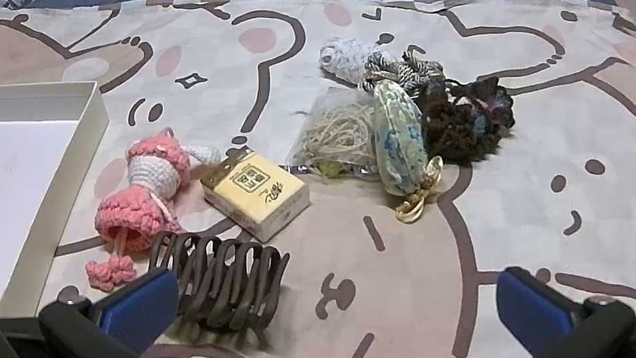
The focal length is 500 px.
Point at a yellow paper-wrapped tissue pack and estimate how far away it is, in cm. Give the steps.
Pixel: (258, 197)
Endpoints: (221, 166), (292, 219)
Span in the image = sqrt((292 - 221)**2 + (219 - 166)**2) = 89 px
Real span ~ 7.2 cm
Distance from the camera = focal length * real span / span in the image = 500 * 7.2 / 89 = 40.4 cm
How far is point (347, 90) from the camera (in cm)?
47.5
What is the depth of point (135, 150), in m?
0.378
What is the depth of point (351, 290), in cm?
33.7
